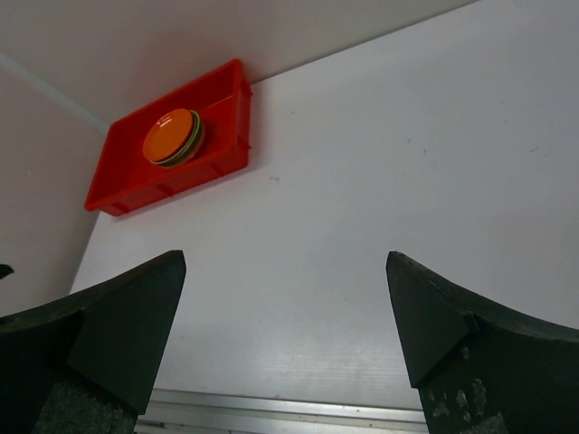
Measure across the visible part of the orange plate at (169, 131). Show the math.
True span ~ 15.0 cm
Opposite edges: (147, 159), (188, 111)
Span in the image = sqrt((188 - 147)**2 + (159 - 111)**2) = 63 px
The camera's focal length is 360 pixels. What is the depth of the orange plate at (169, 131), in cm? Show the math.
Depth = focal length * true span / span in the image = 360 * 15.0 / 63 = 85.7 cm
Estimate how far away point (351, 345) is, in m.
0.483
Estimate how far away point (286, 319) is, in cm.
54.5
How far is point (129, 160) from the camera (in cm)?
96.3
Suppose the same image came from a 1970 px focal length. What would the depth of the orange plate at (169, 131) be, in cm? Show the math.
Depth = focal length * true span / span in the image = 1970 * 15.0 / 63 = 469.0 cm
